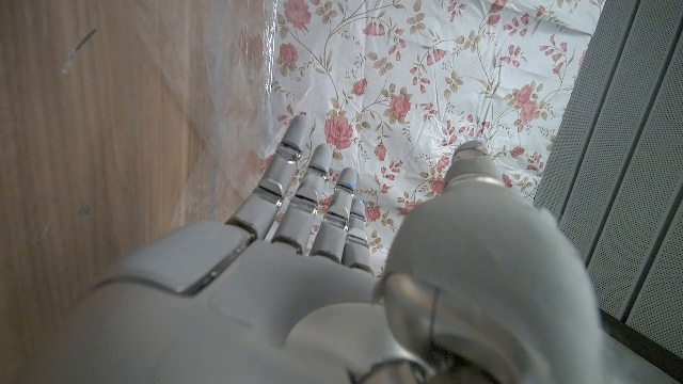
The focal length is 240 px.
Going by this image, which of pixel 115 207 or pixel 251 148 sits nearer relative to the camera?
pixel 115 207

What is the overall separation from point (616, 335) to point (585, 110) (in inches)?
41.12

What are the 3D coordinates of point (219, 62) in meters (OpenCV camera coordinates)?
(-0.176, -0.177, 0.329)

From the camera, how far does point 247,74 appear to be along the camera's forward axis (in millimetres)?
441

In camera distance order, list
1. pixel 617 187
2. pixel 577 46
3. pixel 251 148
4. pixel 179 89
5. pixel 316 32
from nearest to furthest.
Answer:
pixel 179 89, pixel 251 148, pixel 316 32, pixel 577 46, pixel 617 187

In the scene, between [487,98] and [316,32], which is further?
[487,98]

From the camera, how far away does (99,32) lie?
159 mm

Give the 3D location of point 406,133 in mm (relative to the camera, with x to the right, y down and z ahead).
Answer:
(169, -174, 672)

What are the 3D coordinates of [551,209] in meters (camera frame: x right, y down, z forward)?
(1.226, 0.052, 1.422)

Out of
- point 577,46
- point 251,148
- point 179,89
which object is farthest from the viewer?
point 577,46

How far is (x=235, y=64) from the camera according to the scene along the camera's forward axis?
0.385 m

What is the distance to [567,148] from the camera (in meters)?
1.375

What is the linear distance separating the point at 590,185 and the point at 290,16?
1.584 meters

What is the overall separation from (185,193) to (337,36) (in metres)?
0.518

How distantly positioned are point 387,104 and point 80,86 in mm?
605

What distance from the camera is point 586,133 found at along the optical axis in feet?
4.207

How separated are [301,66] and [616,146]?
1.516 metres

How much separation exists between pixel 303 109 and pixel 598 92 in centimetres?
159.6

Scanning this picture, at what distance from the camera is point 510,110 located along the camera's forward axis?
2.263 feet

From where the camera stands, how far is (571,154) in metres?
1.349

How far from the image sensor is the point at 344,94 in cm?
63.9

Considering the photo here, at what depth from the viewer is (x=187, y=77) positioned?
26.1 centimetres

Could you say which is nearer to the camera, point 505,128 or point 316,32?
point 316,32
